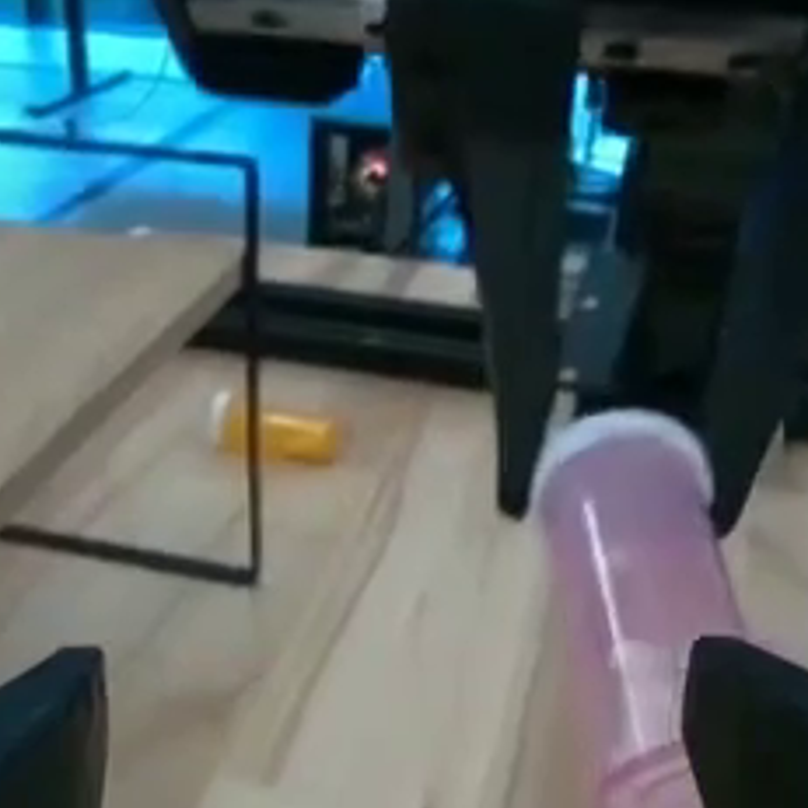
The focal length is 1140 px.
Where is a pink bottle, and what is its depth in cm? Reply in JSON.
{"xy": [624, 491], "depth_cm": 16.0}
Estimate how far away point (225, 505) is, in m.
0.536
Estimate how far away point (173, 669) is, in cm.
43.7
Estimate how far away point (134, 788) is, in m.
0.385
